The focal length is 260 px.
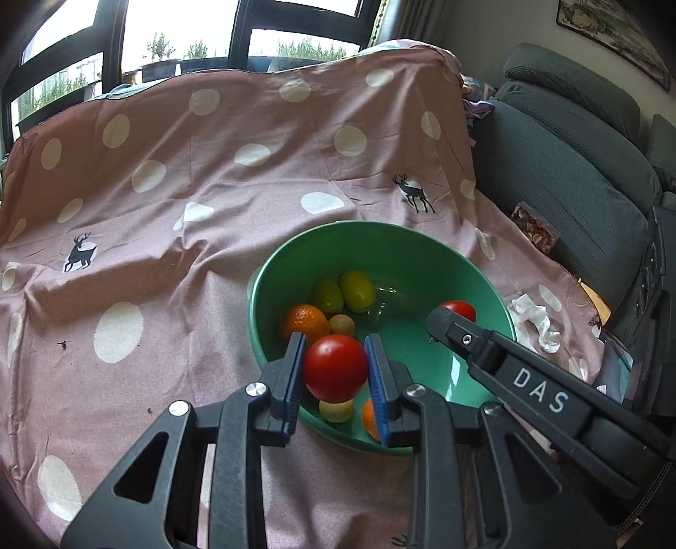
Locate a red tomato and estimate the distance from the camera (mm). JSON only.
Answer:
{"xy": [335, 370], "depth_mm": 100}

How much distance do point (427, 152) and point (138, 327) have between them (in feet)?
1.879

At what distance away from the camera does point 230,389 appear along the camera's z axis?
0.503 feet

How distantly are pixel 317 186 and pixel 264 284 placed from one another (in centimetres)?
30.2

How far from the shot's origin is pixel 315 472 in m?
0.146

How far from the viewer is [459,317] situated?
12.7 centimetres

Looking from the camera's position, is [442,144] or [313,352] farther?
[442,144]

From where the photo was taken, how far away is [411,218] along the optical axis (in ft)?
1.364

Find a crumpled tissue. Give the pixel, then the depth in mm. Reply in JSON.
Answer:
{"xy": [534, 320], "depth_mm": 303}

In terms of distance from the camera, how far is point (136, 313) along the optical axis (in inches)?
8.10

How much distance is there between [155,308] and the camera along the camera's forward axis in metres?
0.216

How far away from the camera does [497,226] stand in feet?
1.655

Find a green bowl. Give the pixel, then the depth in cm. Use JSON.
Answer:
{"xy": [422, 245], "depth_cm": 24.6}

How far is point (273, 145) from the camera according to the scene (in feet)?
1.455

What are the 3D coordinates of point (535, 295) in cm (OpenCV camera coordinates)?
(36.9, 3.6, 38.3)

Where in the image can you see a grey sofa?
(570, 168)

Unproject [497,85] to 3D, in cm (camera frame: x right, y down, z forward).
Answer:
(69.2, -83.4, 73.9)

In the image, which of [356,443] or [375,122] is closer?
[356,443]

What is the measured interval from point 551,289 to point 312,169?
54.8 cm

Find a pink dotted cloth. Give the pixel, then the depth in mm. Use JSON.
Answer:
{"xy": [168, 190], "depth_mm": 339}

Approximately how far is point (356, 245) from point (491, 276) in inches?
10.48

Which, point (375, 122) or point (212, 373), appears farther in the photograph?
point (375, 122)
